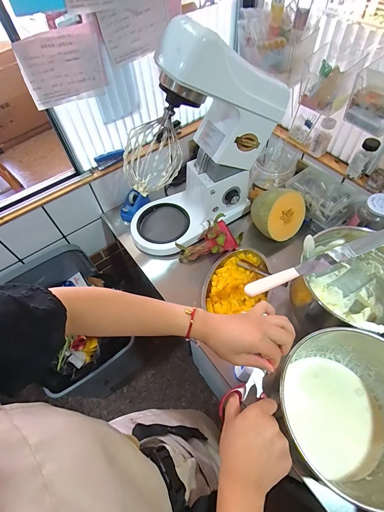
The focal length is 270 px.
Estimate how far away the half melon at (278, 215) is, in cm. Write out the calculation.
Endpoints: (250, 213), (305, 213)
True size: about 16.3 cm
Size in the image = 305 - 250 = 55 px
Depth = focal length * true size / size in the image = 270 * 16.3 / 55 = 80.0 cm
